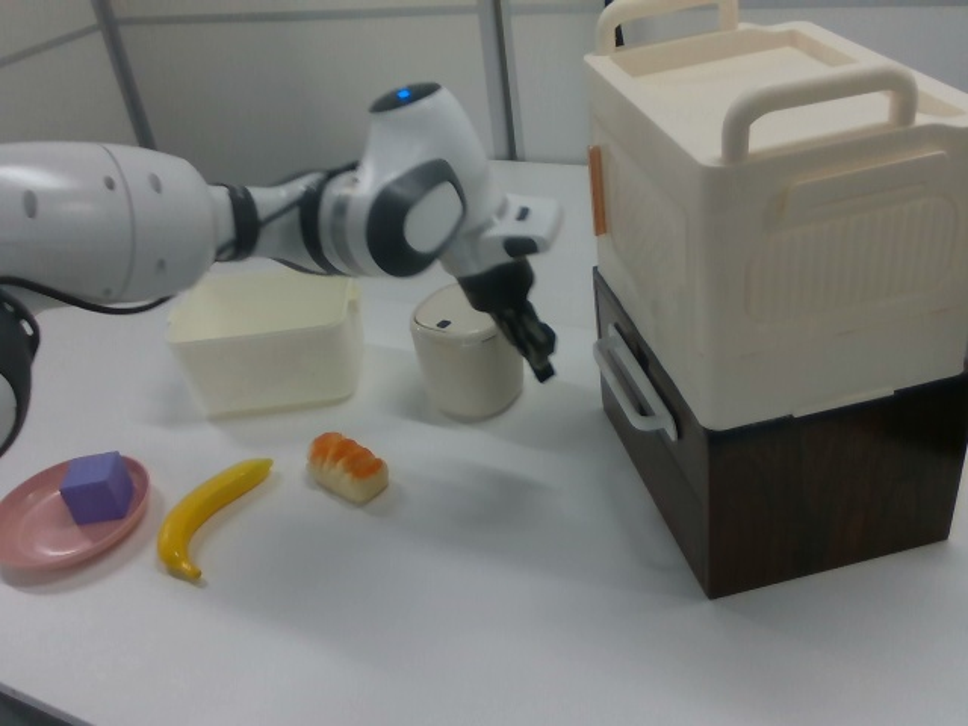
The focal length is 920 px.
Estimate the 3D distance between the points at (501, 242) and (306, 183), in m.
0.18
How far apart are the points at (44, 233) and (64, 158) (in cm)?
5.4
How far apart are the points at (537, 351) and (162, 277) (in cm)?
40.8
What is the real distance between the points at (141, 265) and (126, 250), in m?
0.01
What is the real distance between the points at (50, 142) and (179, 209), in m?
0.09
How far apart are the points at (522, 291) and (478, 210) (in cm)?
10.4
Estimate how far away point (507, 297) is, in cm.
90.6
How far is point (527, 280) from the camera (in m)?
0.91
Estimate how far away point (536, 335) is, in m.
0.92
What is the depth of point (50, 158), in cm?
56.6
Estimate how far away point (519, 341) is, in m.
0.96
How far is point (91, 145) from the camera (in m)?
0.60
